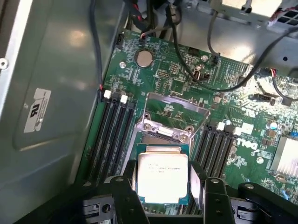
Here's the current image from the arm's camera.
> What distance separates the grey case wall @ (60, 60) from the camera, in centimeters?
About 13.1 centimeters from the camera.
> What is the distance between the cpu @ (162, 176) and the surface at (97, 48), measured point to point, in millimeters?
Roughly 139 millimeters.
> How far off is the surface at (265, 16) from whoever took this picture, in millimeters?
Close to 142 millimeters.
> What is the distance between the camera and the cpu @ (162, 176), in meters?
That's 0.139 meters.
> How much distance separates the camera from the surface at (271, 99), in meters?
Around 0.221 meters.
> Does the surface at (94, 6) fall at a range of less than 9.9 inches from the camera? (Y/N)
Y
